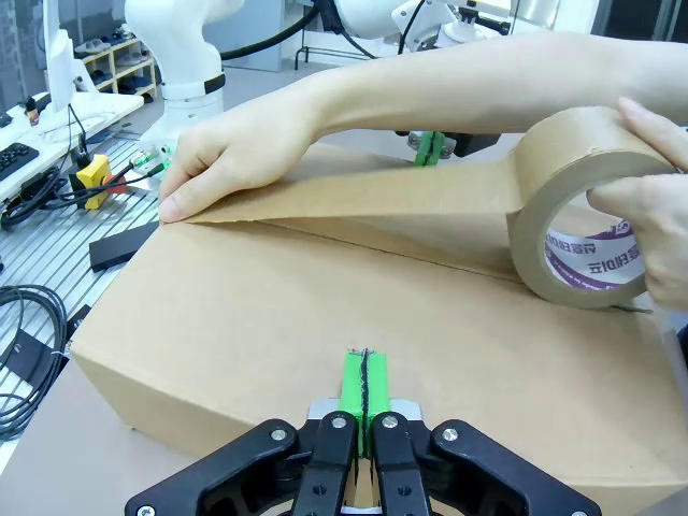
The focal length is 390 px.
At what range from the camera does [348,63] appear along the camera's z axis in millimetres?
3610

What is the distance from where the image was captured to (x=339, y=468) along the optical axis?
0.275 feet

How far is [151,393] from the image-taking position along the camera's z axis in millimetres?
161

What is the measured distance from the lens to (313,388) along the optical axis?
15.8 cm

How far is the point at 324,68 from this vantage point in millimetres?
3592

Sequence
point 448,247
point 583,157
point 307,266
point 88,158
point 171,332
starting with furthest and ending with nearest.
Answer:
point 88,158
point 448,247
point 307,266
point 171,332
point 583,157

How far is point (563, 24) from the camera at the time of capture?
9.464 feet

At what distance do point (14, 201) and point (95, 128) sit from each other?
0.845ft

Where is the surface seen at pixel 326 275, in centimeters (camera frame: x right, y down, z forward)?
(-1.3, 0.5, 20.9)

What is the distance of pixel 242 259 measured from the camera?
21.2 cm

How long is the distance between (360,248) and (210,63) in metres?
0.523

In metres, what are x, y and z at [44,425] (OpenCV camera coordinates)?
(-0.234, 0.122, 0.215)

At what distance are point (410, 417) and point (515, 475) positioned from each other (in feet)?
0.133

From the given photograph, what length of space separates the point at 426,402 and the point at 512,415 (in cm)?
4.0

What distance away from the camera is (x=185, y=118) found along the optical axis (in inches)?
23.95

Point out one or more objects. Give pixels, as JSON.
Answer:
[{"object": "tape roll", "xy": [586, 214]}]

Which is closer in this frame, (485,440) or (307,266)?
(485,440)
